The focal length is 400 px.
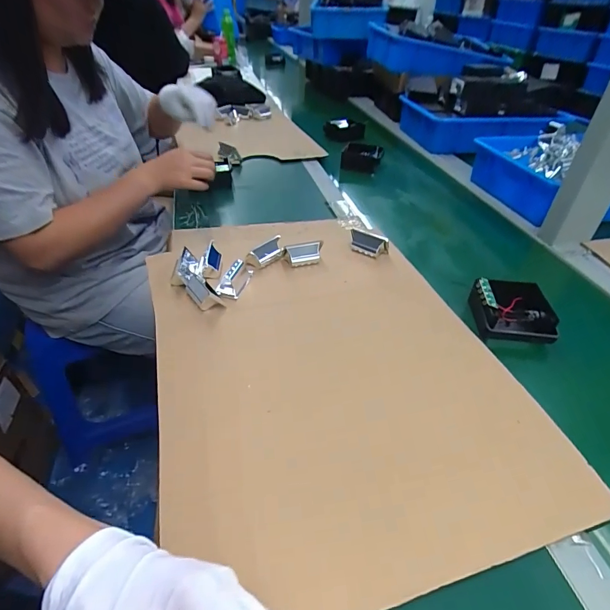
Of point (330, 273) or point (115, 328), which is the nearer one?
point (330, 273)

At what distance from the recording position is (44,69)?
0.71 m

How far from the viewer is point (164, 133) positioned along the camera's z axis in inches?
44.67

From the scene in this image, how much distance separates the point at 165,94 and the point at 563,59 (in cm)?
129.0

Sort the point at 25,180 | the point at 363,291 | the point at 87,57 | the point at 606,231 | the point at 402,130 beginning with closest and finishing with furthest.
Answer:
the point at 363,291, the point at 25,180, the point at 606,231, the point at 87,57, the point at 402,130

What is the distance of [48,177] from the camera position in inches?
27.83

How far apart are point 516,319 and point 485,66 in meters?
0.82

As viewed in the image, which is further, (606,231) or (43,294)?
(43,294)

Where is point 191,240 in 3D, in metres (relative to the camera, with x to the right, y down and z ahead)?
(-0.199, -0.112, 0.693)

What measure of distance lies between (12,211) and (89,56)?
0.56 m

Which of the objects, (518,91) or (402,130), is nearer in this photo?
(518,91)

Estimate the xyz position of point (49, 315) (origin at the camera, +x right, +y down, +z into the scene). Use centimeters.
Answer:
(-53.5, 2.2, 82.9)

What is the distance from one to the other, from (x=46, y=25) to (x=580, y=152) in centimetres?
96.1

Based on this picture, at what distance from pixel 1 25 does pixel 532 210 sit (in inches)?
41.27

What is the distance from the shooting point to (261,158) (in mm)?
977

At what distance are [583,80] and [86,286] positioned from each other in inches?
64.32

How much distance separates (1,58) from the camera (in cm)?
66.3

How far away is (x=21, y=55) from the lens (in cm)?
69.4

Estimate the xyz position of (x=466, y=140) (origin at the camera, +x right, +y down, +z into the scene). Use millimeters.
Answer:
(429, -437, 1052)

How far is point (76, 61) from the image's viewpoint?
0.91 m

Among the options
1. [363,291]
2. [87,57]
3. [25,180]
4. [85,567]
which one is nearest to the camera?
[85,567]

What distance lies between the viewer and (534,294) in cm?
54.6

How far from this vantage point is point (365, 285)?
1.879 feet
